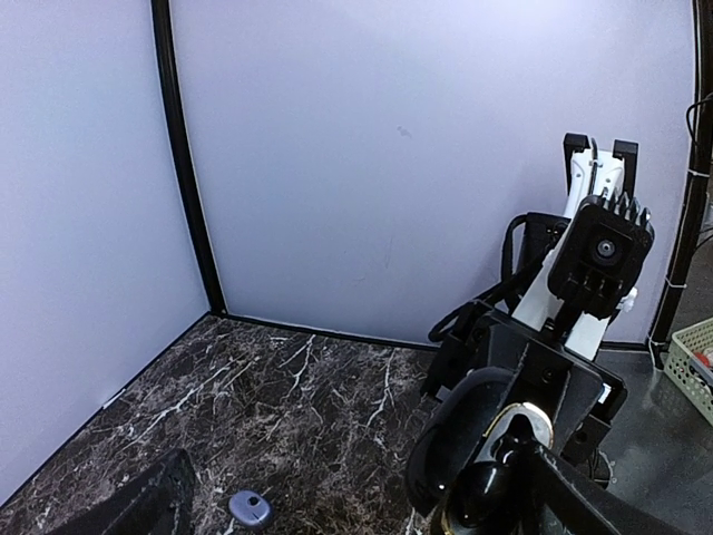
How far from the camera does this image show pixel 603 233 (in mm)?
132

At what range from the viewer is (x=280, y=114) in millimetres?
681

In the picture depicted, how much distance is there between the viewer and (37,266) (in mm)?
501

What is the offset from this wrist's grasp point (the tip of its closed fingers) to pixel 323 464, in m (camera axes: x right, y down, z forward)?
(-0.036, 0.223, 0.401)

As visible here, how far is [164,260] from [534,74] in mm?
813

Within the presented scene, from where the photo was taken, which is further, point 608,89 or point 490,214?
point 490,214

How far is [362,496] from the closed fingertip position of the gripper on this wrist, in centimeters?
2.2

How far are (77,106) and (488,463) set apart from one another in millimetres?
772

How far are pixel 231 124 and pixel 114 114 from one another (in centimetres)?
24.7

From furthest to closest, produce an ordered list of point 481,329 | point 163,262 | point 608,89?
point 163,262, point 608,89, point 481,329

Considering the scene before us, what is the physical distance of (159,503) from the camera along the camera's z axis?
0.07 metres

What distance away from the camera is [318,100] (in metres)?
0.64

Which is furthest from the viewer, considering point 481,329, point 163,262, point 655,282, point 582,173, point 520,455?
point 163,262

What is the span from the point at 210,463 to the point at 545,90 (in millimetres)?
765

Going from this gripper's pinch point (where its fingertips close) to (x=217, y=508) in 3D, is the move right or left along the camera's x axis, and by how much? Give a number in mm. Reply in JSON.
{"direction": "left", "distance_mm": 178}

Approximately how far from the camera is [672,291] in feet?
1.70

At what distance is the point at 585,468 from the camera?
40.3cm

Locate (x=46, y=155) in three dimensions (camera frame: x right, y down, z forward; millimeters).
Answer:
(-514, -193, 492)

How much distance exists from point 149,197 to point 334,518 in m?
0.82

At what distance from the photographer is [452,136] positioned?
587 millimetres

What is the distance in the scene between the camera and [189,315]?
0.88m

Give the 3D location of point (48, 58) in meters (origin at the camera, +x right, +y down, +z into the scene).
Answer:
(-0.517, -0.363, 0.448)

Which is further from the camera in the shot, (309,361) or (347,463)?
(309,361)

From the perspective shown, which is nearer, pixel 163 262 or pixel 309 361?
pixel 309 361

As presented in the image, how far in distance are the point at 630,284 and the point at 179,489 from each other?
0.18 m

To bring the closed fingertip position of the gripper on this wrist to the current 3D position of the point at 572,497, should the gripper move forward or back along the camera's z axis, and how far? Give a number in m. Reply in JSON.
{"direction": "back", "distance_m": 0.031}

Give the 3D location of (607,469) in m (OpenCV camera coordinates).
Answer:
(0.362, 0.279, 0.394)
